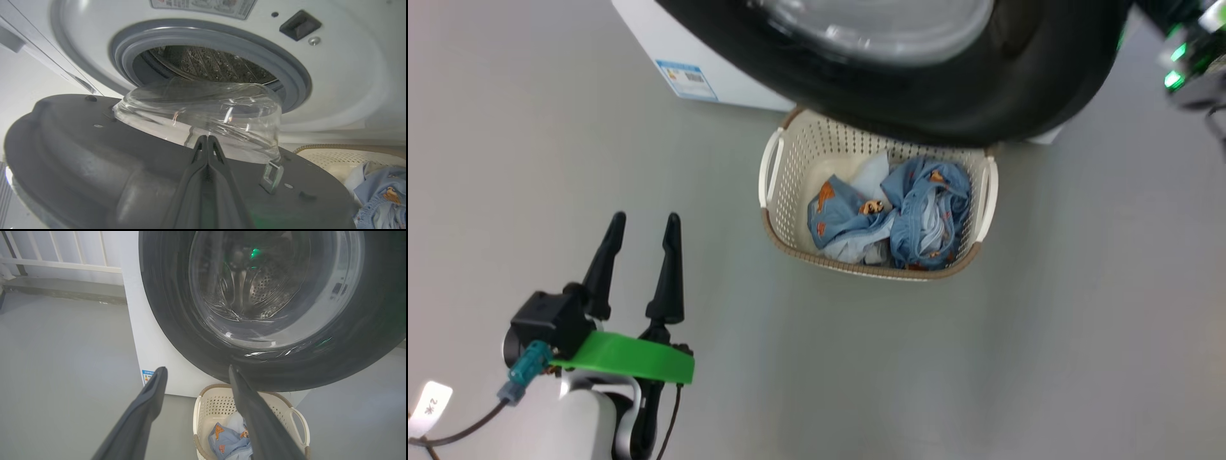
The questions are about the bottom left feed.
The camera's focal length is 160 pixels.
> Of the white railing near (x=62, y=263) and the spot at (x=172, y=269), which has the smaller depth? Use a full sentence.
In this photo, of the white railing near (x=62, y=263) and the spot at (x=172, y=269), the one closer to the camera is the spot at (x=172, y=269).
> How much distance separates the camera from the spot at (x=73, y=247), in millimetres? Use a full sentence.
The distance from the camera to the spot at (x=73, y=247) is 1008 millimetres.
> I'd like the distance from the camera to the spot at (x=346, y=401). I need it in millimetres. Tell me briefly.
The depth of the spot at (x=346, y=401) is 647 millimetres.
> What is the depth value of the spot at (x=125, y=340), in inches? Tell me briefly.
The depth of the spot at (x=125, y=340) is 33.2 inches.
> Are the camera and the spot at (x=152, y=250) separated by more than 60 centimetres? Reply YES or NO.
NO.
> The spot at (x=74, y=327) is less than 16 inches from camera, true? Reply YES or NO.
NO.
